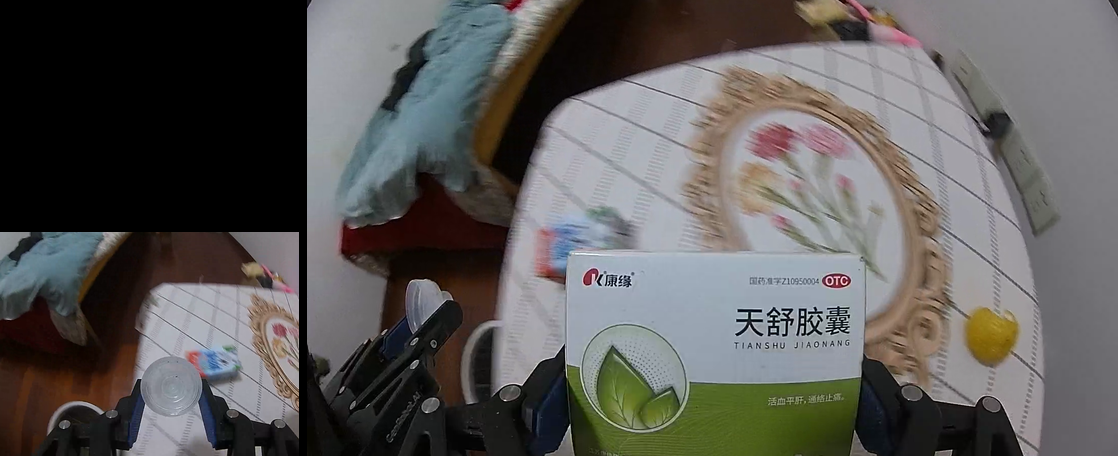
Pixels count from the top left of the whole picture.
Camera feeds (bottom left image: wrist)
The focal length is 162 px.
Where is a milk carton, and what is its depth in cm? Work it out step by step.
Location: (213, 363)
Edge pixels: (211, 348), (217, 380)
Span in the image = sqrt((217 - 211)^2 + (380 - 348)^2) = 33 px
True span: about 5.6 cm
Depth = focal length * true span / span in the image = 162 * 5.6 / 33 = 27.5 cm
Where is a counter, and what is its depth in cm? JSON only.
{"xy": [196, 451], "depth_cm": 20.2}
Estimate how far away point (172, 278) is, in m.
1.202
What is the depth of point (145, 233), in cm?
198.5
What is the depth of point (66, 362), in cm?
79.3
